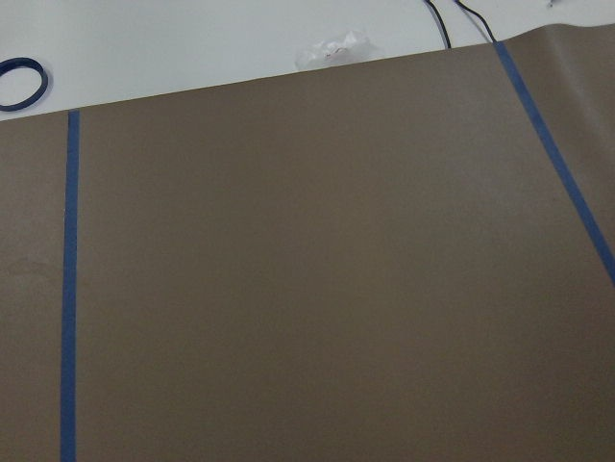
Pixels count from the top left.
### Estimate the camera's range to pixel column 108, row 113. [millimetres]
408 mm

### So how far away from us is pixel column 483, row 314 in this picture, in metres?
0.329 m

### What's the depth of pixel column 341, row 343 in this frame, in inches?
12.6 in

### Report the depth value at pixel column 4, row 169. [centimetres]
38.2 cm

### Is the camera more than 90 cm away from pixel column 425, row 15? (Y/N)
N

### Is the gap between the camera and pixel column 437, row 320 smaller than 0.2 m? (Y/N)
N

